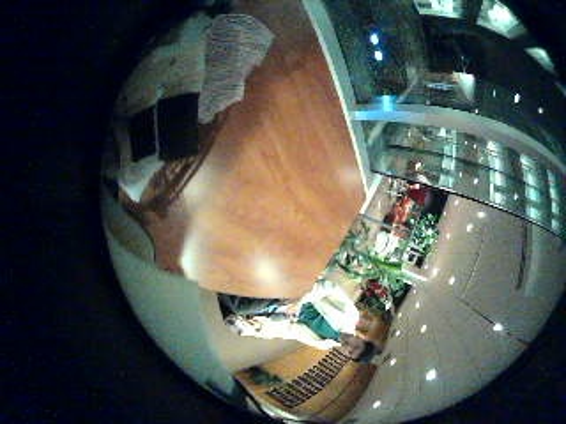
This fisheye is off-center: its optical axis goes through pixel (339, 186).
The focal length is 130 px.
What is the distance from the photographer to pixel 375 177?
1.501 m

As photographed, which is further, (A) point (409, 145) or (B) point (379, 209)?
(B) point (379, 209)

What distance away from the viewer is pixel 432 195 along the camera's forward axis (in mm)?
4843

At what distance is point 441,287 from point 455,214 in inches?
116.46

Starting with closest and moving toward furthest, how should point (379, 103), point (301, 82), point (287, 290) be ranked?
point (301, 82)
point (287, 290)
point (379, 103)

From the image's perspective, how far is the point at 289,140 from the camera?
278 millimetres

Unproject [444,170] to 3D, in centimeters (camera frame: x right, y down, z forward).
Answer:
(85.0, -13.0, 88.9)

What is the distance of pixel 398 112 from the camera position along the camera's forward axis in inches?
24.76

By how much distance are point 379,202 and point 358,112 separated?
319.0 centimetres

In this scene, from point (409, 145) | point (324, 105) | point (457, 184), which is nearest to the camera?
point (324, 105)

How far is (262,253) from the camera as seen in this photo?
11.42 inches

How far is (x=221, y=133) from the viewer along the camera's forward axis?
166mm

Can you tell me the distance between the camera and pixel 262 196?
0.263 m

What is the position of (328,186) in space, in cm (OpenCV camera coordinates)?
(-3.7, -0.1, 43.8)

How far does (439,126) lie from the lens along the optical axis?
1.794 ft

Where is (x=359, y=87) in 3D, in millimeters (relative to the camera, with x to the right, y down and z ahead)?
(141, -679, 770)

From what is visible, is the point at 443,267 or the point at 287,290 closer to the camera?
the point at 287,290

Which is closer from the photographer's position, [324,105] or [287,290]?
[324,105]

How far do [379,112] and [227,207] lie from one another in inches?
32.19

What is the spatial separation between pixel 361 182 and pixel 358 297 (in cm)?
648.0

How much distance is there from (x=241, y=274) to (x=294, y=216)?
0.706ft

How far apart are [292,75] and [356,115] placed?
0.647 meters

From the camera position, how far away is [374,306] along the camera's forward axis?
14.409ft
